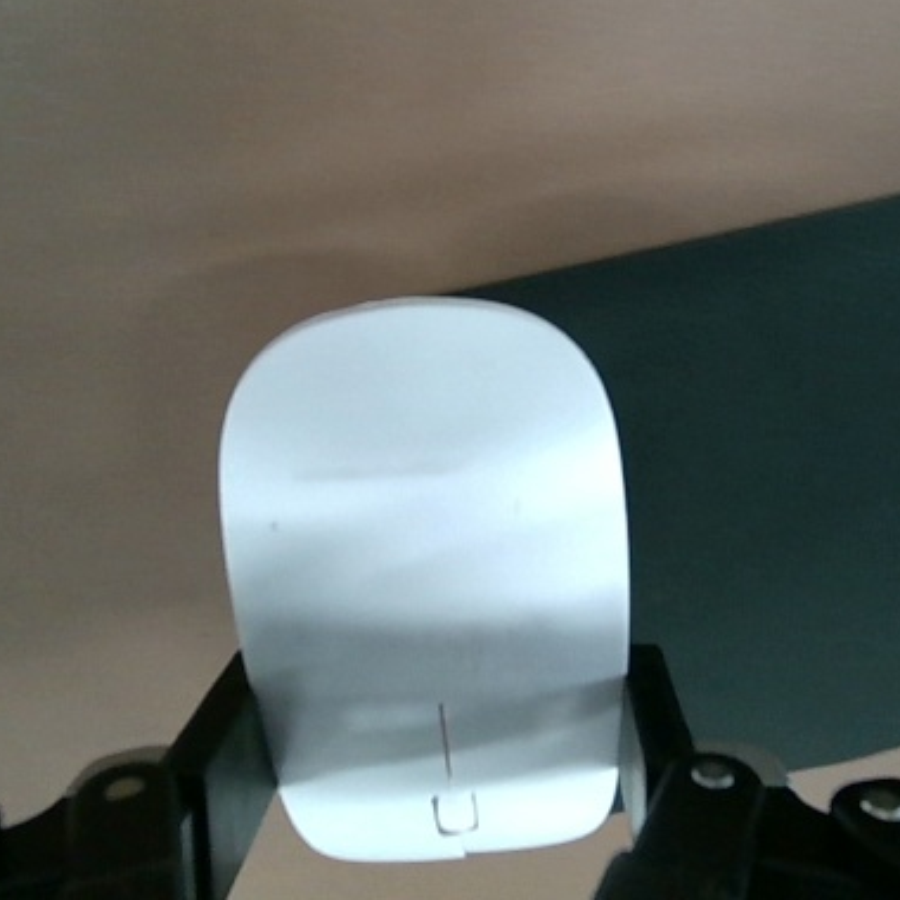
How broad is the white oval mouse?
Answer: The white oval mouse is approximately 6.0 cm in width.
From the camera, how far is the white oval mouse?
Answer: In this image, the depth of the white oval mouse is roughly 13.7 cm.
